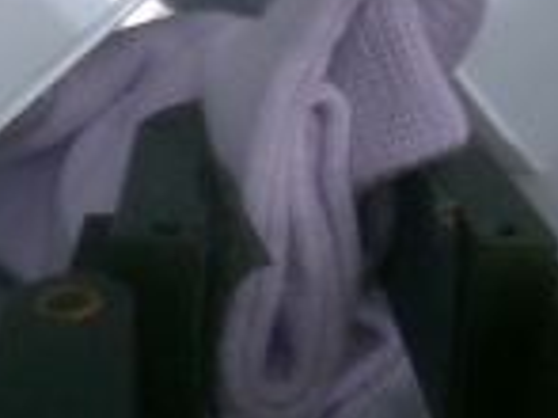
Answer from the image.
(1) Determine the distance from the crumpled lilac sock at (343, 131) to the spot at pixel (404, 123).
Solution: about 0.7 cm
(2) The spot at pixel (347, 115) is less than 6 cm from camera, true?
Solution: no
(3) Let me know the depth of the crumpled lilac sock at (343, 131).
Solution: about 9.2 cm
